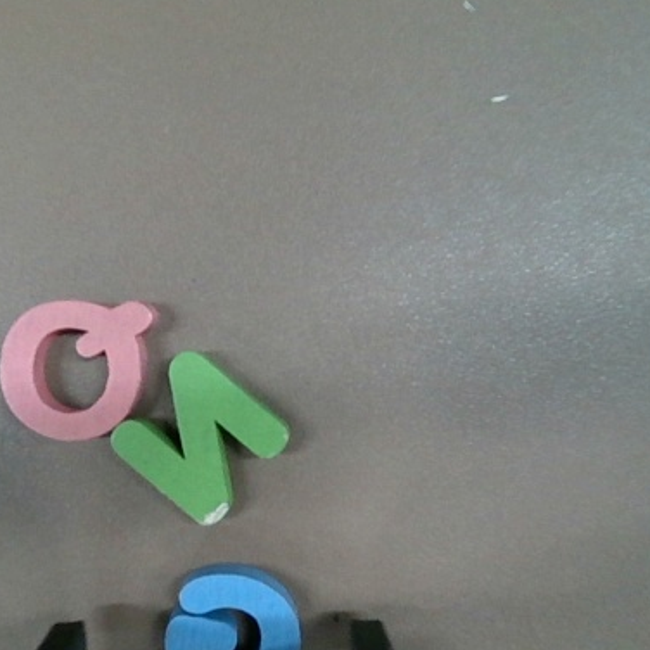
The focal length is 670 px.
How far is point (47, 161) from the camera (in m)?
0.16
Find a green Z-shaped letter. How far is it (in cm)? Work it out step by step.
Position in the image: (191, 472)
Opposite edges: (157, 489), (243, 387)
Apparent size = √((243 − 157)² + (489 − 387)²) = 133 px
Actual size ≈ 3.0 cm
Distance from the camera = focal length × actual size / apparent size = 670 × 3.0 / 133 = 15.1 cm
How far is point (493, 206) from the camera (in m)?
0.15
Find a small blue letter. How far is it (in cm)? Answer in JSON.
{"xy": [232, 635], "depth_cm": 15.4}
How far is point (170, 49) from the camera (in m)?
0.15
